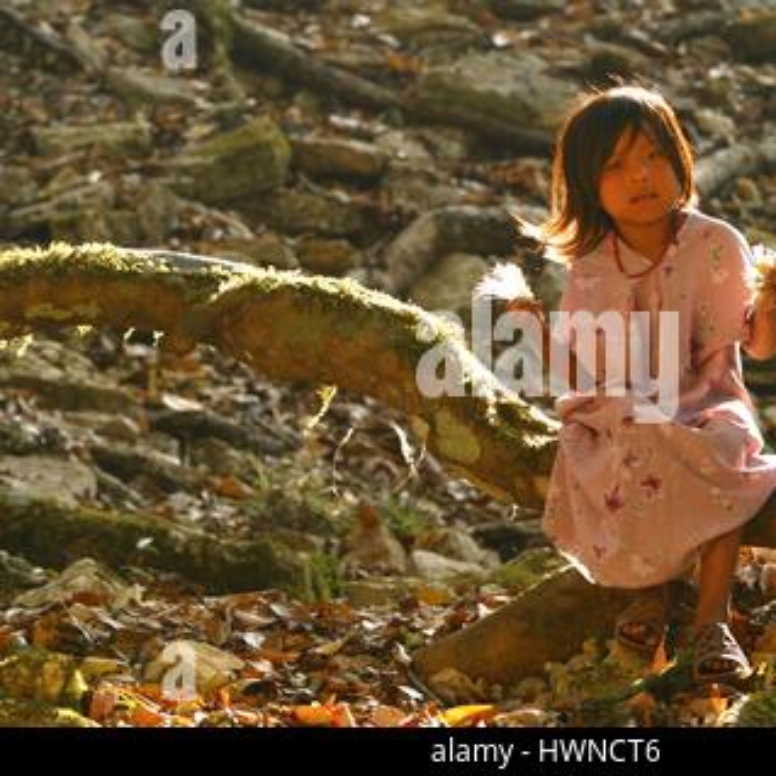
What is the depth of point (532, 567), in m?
6.344
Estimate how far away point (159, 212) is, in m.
9.805
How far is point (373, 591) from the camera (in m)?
6.195
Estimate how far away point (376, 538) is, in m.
7.305
